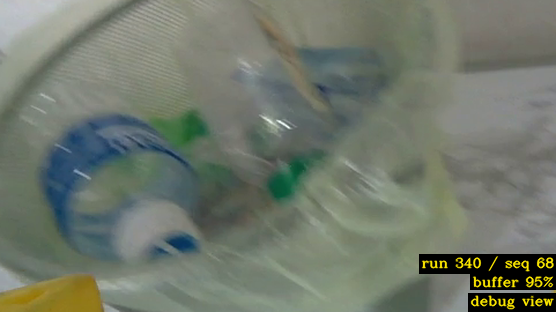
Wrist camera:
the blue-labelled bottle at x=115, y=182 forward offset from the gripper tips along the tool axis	0.10 m
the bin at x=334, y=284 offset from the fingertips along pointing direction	0.08 m
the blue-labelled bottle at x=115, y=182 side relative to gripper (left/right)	Left
